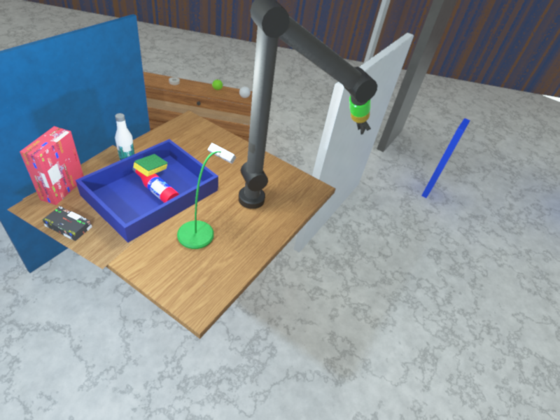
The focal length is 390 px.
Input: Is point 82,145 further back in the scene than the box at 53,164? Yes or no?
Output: Yes.
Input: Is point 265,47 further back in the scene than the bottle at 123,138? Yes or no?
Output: No.
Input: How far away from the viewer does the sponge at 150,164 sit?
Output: 4.8 feet.
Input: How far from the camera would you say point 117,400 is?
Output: 5.4 feet.
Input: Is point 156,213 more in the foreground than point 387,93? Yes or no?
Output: Yes.
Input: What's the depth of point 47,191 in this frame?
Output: 4.4 feet.
